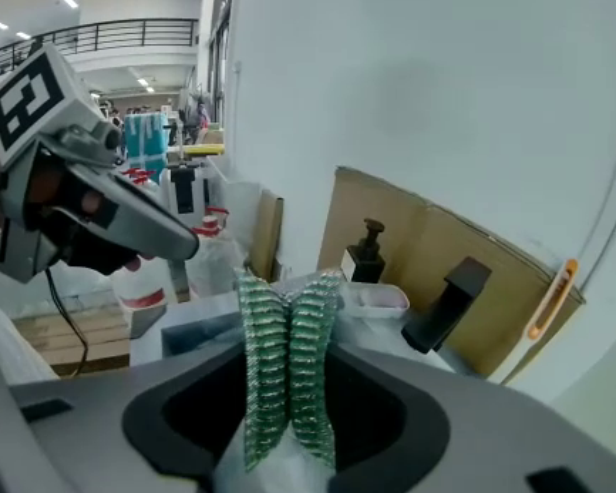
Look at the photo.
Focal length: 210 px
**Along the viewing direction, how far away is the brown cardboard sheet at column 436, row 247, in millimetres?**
approx. 387 mm

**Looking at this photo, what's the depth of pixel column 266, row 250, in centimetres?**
approx. 109.7 cm

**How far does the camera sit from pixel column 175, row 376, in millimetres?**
approx. 62 mm

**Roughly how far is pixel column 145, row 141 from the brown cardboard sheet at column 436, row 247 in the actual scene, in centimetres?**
approx. 243.4 cm

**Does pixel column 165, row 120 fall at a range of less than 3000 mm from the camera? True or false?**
true

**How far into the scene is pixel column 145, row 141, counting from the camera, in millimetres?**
approx. 1629 mm

